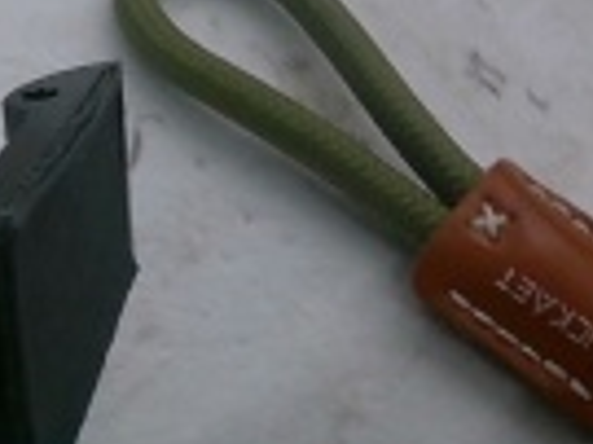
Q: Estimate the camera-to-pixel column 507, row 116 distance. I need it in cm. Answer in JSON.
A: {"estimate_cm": 15.4}
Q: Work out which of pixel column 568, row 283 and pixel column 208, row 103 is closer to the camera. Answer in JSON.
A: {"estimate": "pixel column 568, row 283"}
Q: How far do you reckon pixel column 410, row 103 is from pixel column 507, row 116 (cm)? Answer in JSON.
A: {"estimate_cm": 2.0}
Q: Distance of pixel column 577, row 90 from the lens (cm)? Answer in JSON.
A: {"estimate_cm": 15.9}
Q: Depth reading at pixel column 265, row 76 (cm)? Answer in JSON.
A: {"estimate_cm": 15.0}
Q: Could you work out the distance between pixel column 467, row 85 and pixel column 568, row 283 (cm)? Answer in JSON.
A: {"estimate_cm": 4.6}
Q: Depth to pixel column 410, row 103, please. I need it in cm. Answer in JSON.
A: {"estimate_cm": 14.4}
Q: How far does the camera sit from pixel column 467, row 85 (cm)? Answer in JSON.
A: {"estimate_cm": 15.6}
